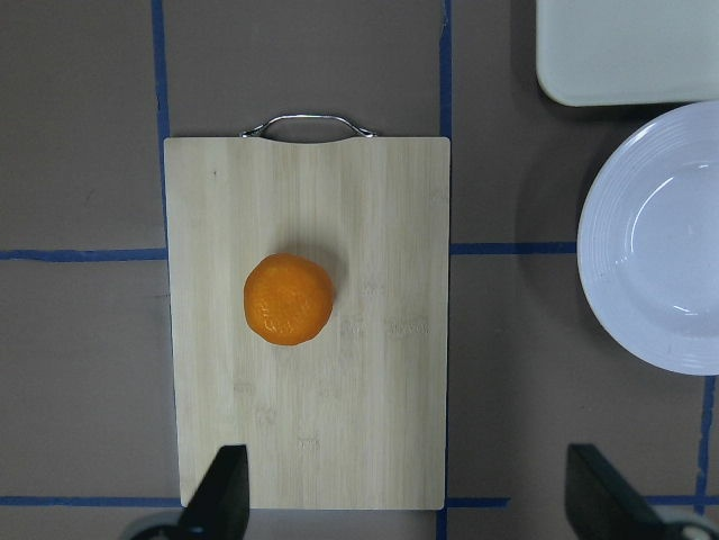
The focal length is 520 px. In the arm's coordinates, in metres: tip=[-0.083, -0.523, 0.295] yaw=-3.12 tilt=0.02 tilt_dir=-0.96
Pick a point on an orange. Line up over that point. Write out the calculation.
Orange: pixel (288, 289)
Where the gripper would land: (383, 305)
Gap right in the picture ~ -0.071 m
Gap up in the picture ~ 0.025 m
Picture right, in the arm's axes = (cos(yaw), sin(yaw)) = (cos(-3.12), sin(-3.12)) = (-1.000, -0.022)
Picture up, in the arm's axes = (-sin(yaw), cos(yaw)) = (0.022, -1.000)
Move = gap right * picture right + gap up * picture up = -0.071 * (-1.000, -0.022) + 0.025 * (0.022, -1.000) = (0.072, -0.023) m
Goal = tip + move = (-0.083, -0.523) + (0.072, -0.023) = (-0.011, -0.546) m
Distance to move = sqrt(0.072**2 + (-0.023)**2) = 0.076 m
Lined up to begin with (within 0.02 m)? 0.076 >= 0.02, so no
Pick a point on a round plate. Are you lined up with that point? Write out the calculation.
Round plate: pixel (647, 241)
Where the gripper would land: (383, 305)
Gap right in the picture ~ 0.226 m
Gap up in the picture ~ 0.050 m
Picture right, in the arm's axes = (cos(yaw), sin(yaw)) = (cos(-3.12), sin(-3.12)) = (-1.000, -0.022)
Picture up, in the arm's axes = (-sin(yaw), cos(yaw)) = (0.022, -1.000)
Move = gap right * picture right + gap up * picture up = 0.226 * (-1.000, -0.022) + 0.050 * (0.022, -1.000) = (-0.225, -0.055) m
Goal = tip + move = (-0.083, -0.523) + (-0.225, -0.055) = (-0.308, -0.578) m
Distance to move = sqrt((-0.225)**2 + (-0.055)**2) = 0.232 m
Lined up (within 0.02 m)? 0.232 >= 0.02, so no
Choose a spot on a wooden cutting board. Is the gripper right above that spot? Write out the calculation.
Wooden cutting board: pixel (338, 416)
Where the gripper would land: (383, 305)
Gap right in the picture ~ -0.042 m
Gap up in the picture ~ -0.099 m
Picture right, in the arm's axes = (cos(yaw), sin(yaw)) = (cos(-3.12), sin(-3.12)) = (-1.000, -0.022)
Picture up, in the arm's axes = (-sin(yaw), cos(yaw)) = (0.022, -1.000)
Move = gap right * picture right + gap up * picture up = -0.042 * (-1.000, -0.022) + (-0.099) * (0.022, -1.000) = (0.040, 0.100) m
Goal = tip + move = (-0.083, -0.523) + (0.040, 0.100) = (-0.043, -0.423) m
Distance to move = sqrt(0.040**2 + 0.100**2) = 0.108 m
Lined up (within 0.02 m)? 0.108 >= 0.02, so no
